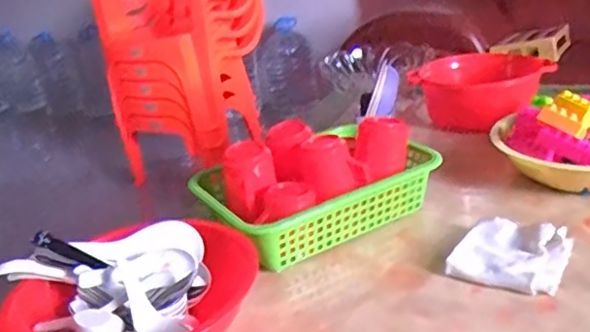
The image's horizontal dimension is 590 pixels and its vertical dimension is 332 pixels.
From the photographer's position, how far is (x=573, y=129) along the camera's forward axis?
77.5 centimetres

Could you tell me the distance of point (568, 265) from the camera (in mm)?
645

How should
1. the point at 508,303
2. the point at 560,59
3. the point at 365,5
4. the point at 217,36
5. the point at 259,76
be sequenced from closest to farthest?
the point at 508,303, the point at 560,59, the point at 217,36, the point at 365,5, the point at 259,76

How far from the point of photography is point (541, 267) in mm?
637

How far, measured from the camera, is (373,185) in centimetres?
73.8

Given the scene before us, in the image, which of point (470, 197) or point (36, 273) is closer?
point (36, 273)

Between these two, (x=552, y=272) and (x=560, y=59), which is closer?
(x=552, y=272)

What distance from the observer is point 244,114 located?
2.409 m

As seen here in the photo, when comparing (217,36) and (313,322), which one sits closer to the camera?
(313,322)

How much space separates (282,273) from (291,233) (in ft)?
0.196

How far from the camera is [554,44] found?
165.8 cm

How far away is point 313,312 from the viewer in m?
0.654

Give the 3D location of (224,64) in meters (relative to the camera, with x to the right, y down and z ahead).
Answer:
(-0.252, -0.363, 2.126)

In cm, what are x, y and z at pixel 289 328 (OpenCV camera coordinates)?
(-0.6, 17.3, 63.2)

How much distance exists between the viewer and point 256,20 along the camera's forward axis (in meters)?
2.226

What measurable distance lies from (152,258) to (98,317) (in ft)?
0.299

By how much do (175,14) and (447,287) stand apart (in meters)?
2.159

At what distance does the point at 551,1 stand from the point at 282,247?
1.661 meters

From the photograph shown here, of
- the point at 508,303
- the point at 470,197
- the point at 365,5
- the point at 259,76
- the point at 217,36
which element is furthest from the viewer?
the point at 259,76

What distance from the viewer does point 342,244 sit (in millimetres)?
759

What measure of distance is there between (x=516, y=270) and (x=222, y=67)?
64.02 inches

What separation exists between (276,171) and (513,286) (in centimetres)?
31.7

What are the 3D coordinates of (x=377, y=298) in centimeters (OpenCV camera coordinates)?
(9.2, 14.6, 65.4)
